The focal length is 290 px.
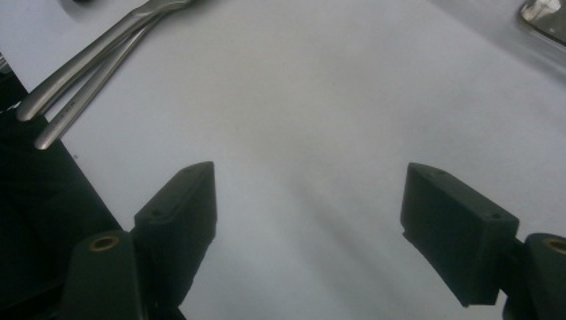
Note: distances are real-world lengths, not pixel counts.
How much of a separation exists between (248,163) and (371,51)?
0.349 ft

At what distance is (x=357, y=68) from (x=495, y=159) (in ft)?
0.312

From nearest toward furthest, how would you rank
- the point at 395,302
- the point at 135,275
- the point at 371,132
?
the point at 135,275 → the point at 395,302 → the point at 371,132

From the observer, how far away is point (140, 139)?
7.29 inches

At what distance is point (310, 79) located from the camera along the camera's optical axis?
185mm

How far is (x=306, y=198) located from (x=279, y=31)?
0.377ft

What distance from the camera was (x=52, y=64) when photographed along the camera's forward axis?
208 mm

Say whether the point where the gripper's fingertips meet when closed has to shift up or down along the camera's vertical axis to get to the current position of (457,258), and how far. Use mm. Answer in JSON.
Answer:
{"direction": "down", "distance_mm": 19}

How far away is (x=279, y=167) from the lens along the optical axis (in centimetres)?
17.2

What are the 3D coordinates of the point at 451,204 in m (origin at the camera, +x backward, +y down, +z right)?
(-0.076, 0.012, 0.044)

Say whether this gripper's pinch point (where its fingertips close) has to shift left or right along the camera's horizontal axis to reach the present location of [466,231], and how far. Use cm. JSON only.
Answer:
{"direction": "right", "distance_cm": 3.6}

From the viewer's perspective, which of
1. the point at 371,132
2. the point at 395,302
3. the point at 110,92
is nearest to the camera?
the point at 395,302

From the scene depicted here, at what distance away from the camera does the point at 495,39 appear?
18.0 cm

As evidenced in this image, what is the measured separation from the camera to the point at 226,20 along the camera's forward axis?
0.668ft

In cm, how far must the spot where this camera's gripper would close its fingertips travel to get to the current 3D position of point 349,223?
6.2

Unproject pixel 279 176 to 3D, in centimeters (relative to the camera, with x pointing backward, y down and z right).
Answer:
(-17.0, 1.0, -0.2)

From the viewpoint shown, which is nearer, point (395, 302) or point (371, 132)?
point (395, 302)

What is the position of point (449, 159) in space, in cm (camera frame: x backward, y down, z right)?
(-16.4, 0.0, 9.5)

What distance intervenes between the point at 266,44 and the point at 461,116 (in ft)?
0.425

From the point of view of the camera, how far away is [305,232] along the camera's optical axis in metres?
0.161

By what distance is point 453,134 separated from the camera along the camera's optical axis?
16.7 cm

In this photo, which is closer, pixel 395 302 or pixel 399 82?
pixel 395 302

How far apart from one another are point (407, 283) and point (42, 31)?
0.302m

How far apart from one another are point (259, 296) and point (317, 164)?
0.259ft

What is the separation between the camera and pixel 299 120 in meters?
0.178

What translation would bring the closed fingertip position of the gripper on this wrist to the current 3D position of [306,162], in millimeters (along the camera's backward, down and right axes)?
(-59, -5, 5)

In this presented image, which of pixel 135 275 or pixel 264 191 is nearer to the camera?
pixel 135 275
